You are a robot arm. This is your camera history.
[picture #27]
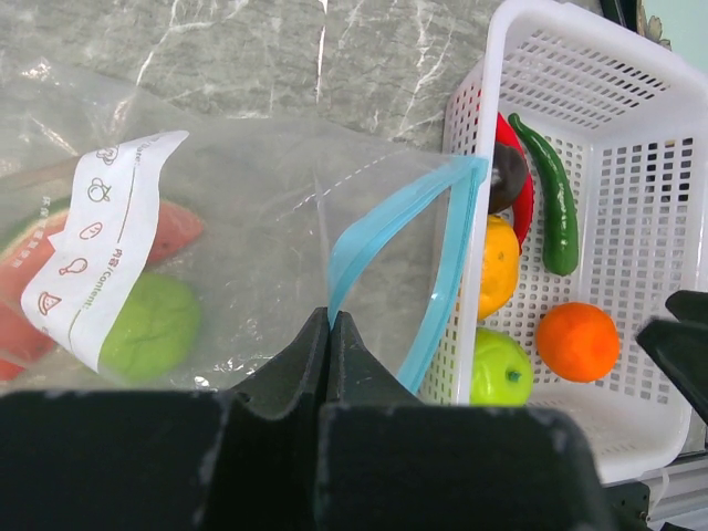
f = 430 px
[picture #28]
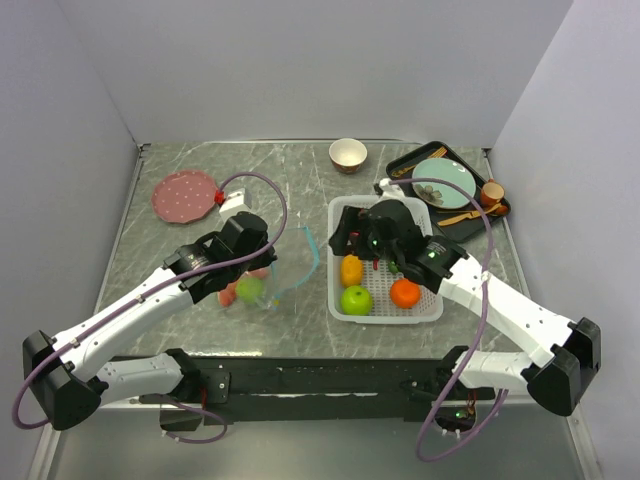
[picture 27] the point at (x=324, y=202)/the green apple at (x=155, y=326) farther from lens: the point at (x=324, y=202)
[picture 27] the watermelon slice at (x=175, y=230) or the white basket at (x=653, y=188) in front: the watermelon slice
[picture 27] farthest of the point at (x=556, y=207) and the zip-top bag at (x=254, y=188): the point at (x=556, y=207)
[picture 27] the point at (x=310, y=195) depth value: 34.3 centimeters
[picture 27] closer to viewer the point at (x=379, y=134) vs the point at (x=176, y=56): the point at (x=176, y=56)
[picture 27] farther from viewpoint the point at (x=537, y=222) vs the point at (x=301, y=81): the point at (x=537, y=222)
